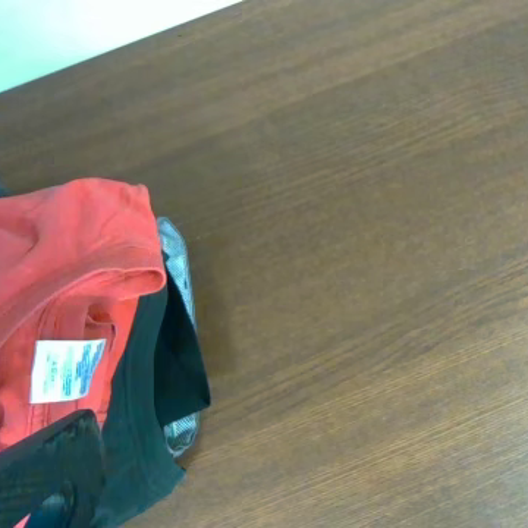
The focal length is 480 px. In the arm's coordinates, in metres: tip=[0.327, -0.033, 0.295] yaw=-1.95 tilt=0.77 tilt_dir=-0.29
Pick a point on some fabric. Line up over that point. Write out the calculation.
Fabric: pixel (11, 276)
Going straight down, the gripper lands at: (366, 423)
Offset right in the picture ~ -0.208 m
Offset up in the picture ~ 0.082 m
Picture right, in the arm's axes = (cos(yaw), sin(yaw)) = (cos(-1.95), sin(-1.95)) = (-0.370, -0.929)
Picture up, in the arm's axes = (-sin(yaw), cos(yaw)) = (0.929, -0.370)
Move = offset right * picture right + offset up * picture up = -0.208 * (-0.370, -0.929) + 0.082 * (0.929, -0.370) = (0.153, 0.163) m
Goal = tip + move = (0.327, -0.033) + (0.153, 0.163) = (0.480, 0.130) m
Length of the move = sqrt(0.153**2 + 0.163**2) = 0.224 m
Lined up already (within 0.02 m)? 0.224 >= 0.02, so no
